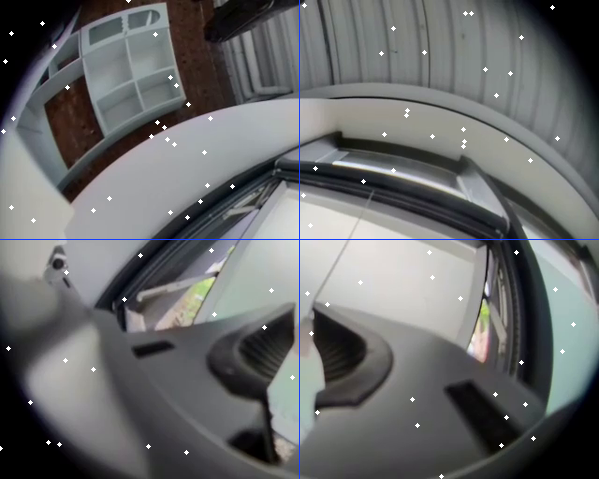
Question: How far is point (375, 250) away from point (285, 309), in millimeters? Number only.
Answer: 383

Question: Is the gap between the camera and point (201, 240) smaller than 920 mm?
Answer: Yes.

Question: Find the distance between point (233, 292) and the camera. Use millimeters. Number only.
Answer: 487

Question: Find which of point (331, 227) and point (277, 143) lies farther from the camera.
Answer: point (277, 143)

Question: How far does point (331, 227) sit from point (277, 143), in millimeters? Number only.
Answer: 472

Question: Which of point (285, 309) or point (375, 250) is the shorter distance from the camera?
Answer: point (285, 309)

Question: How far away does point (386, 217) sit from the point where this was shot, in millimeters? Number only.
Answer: 425

